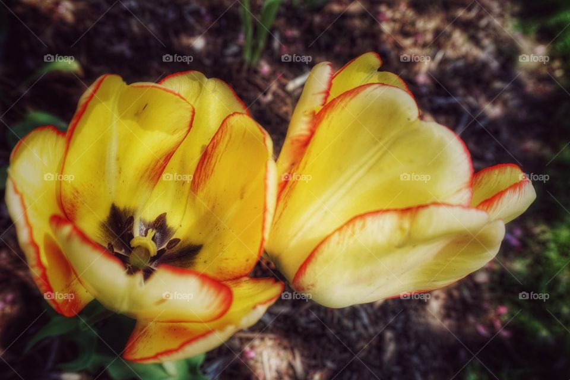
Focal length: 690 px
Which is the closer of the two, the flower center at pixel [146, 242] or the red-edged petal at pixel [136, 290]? The red-edged petal.
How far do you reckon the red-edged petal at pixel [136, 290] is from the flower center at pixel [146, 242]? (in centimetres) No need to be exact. Approx. 4 centimetres.
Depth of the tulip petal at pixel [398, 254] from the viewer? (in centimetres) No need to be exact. Approx. 19 centimetres.
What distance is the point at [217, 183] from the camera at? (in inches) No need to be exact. Approx. 8 inches.
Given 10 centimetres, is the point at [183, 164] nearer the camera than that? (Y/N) N.
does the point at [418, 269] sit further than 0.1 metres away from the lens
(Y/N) Y.
